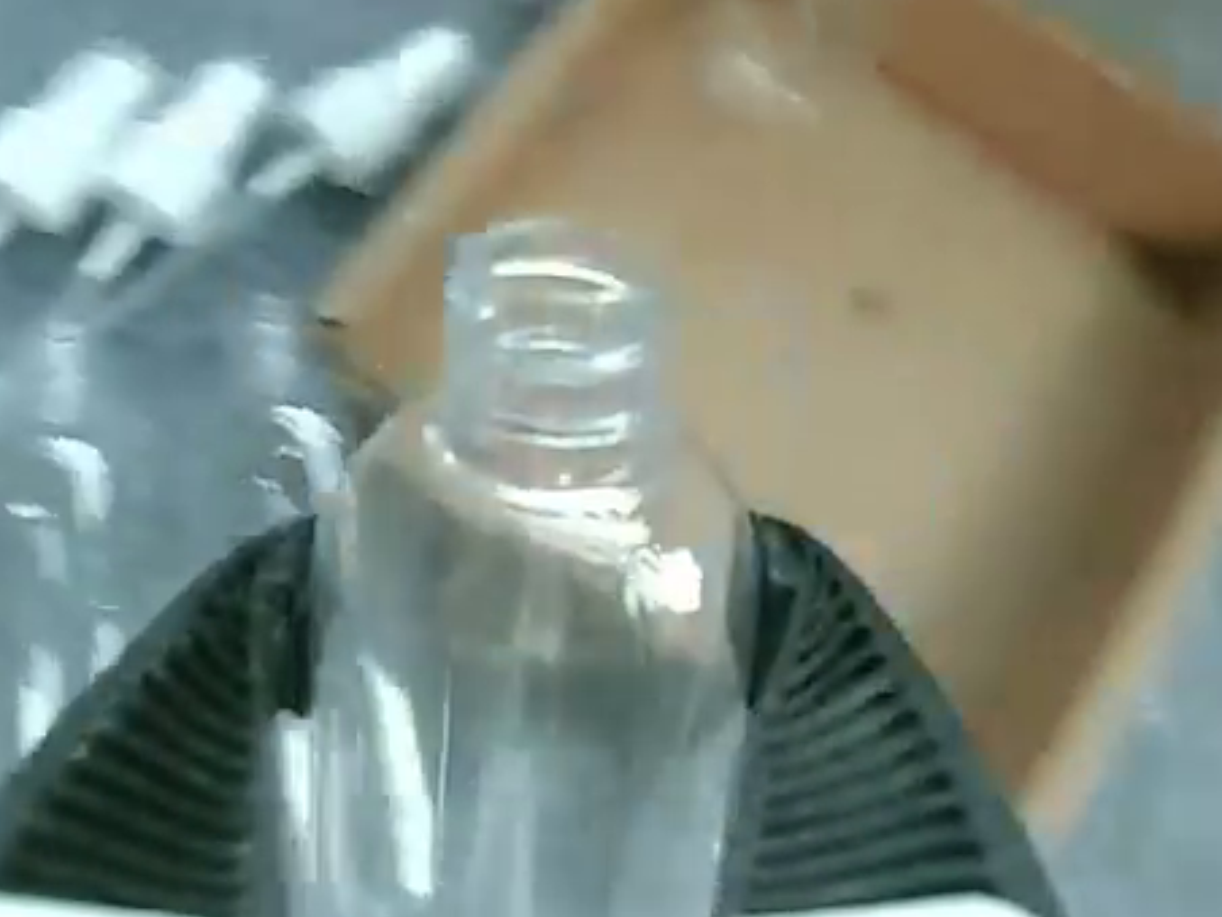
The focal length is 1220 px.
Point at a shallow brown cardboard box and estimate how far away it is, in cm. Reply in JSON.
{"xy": [1001, 307], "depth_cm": 28.1}
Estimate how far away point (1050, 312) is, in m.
0.282
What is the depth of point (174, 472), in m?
0.248
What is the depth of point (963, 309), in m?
0.280
